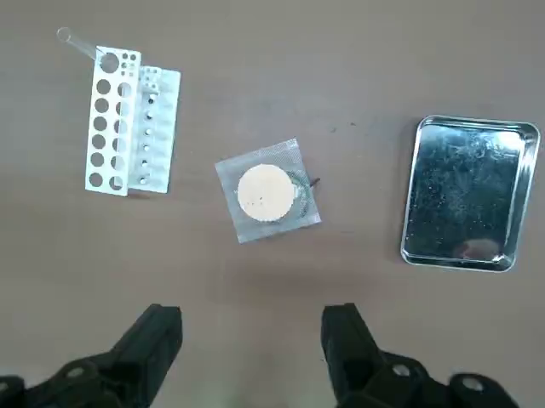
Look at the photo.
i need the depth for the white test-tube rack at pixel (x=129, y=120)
About 50.6cm.
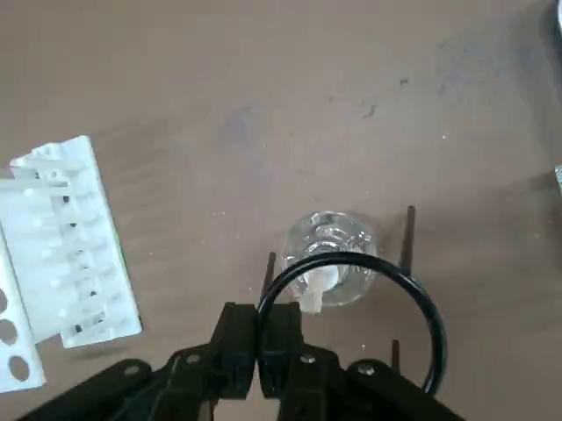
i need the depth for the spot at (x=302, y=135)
About 31.1cm.
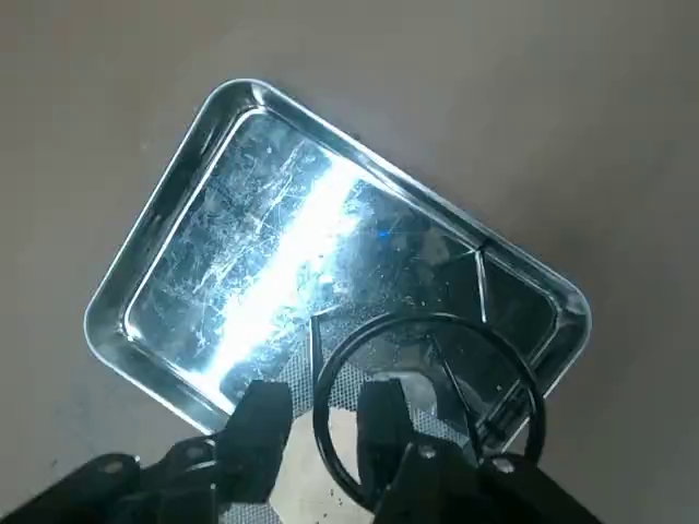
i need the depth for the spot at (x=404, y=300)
About 26.9cm.
